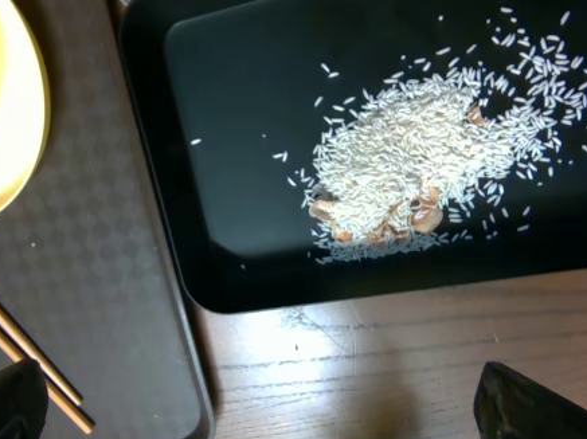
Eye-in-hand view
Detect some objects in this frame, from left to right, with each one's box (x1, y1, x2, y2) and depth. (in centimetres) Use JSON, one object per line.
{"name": "brown nut", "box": [309, 200, 334, 222], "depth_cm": 27.9}
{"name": "brown nut", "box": [410, 208, 443, 234], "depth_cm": 27.0}
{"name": "brown nut", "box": [418, 187, 441, 208], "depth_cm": 26.5}

